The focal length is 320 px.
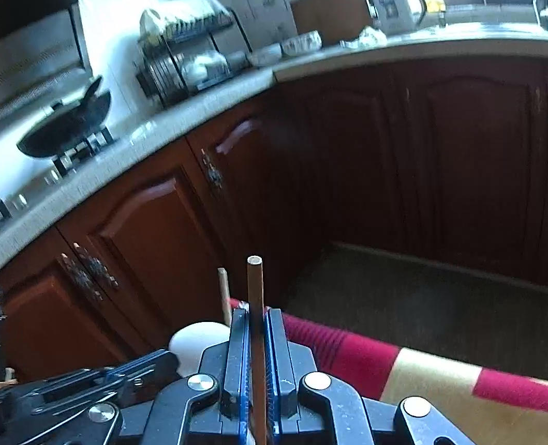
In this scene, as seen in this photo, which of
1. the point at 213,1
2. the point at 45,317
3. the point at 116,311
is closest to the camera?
the point at 45,317

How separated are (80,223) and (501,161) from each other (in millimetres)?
1044

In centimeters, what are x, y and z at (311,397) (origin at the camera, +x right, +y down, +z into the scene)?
(1.1, 4.5, 7.4)

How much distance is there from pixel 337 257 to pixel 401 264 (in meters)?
0.275

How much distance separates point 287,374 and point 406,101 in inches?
33.59

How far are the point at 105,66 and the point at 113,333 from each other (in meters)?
1.025

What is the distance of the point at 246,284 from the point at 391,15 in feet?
3.618

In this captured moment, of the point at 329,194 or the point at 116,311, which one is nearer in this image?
the point at 116,311

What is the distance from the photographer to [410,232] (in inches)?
41.05

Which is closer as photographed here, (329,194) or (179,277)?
(179,277)

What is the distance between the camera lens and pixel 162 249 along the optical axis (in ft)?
2.579

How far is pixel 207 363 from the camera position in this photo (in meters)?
0.089

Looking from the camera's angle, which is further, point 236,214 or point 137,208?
point 236,214

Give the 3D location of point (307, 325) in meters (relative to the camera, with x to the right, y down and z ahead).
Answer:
(0.044, 0.129, 0.386)

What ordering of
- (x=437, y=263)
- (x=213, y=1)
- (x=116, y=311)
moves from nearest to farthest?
(x=116, y=311)
(x=437, y=263)
(x=213, y=1)

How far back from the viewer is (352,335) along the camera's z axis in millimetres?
348

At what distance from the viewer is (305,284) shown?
122.0cm

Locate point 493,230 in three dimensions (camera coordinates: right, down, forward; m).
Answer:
(0.666, 0.014, 0.802)

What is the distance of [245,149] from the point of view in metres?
0.949

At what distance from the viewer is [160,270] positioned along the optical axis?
79.0 centimetres

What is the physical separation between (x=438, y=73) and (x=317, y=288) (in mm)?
848

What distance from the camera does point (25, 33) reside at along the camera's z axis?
2.254ft

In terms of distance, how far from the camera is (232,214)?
947mm
